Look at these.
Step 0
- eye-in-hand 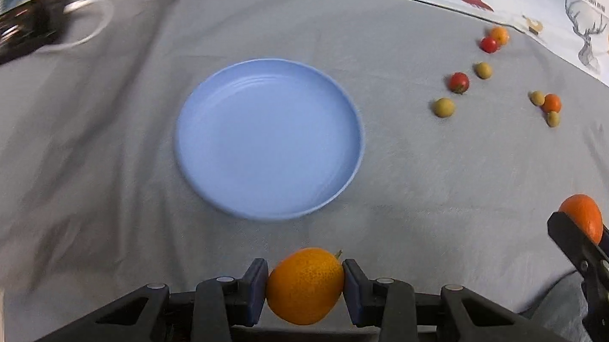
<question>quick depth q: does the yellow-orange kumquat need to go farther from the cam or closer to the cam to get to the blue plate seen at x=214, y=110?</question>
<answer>farther</answer>
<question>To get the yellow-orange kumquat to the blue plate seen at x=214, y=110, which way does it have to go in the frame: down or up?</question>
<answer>up</answer>
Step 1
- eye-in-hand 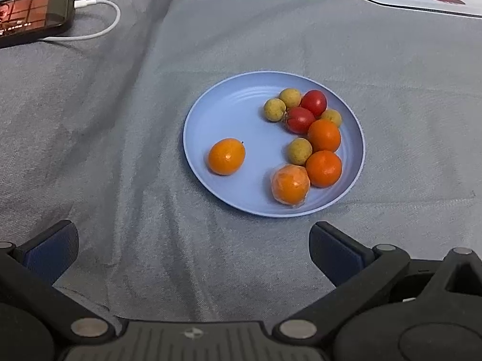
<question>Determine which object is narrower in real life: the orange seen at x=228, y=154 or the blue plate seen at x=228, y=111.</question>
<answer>the orange</answer>
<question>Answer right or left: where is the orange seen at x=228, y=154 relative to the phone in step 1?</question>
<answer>right</answer>
